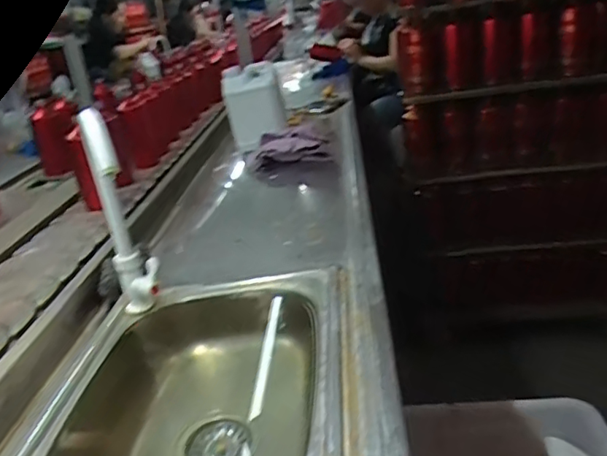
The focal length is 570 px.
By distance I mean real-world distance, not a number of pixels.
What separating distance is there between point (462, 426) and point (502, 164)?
2.373ft

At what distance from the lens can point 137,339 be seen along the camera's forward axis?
2.730 feet

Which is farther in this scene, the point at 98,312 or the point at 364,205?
the point at 364,205

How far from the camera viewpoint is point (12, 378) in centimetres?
70.8

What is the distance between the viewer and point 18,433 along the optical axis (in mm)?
707

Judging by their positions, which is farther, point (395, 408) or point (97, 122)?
point (97, 122)

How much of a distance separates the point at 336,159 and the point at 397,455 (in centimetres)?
91.2

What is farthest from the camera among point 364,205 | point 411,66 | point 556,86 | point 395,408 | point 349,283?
point 411,66

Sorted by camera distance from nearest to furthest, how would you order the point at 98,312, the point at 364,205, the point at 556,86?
1. the point at 98,312
2. the point at 364,205
3. the point at 556,86

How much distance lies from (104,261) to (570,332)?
1.22 m

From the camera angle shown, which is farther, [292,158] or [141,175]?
[141,175]

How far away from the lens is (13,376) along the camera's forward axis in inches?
28.00

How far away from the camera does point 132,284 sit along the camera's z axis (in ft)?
2.72

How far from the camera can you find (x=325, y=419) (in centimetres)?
55.4

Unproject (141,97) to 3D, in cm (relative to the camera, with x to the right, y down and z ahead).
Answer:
(-48.2, -38.8, 169.2)

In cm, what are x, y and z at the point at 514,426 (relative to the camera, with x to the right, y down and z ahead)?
(42.2, 39.6, 113.3)

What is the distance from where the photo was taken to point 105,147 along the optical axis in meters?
0.65

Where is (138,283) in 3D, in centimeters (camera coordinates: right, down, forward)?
(-24.1, 8.0, 82.6)

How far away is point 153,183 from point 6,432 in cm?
78.7

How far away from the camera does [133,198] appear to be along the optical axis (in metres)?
1.33

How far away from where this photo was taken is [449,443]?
1.18 metres

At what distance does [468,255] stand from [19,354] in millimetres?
1322

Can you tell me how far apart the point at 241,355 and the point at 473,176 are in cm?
101.0
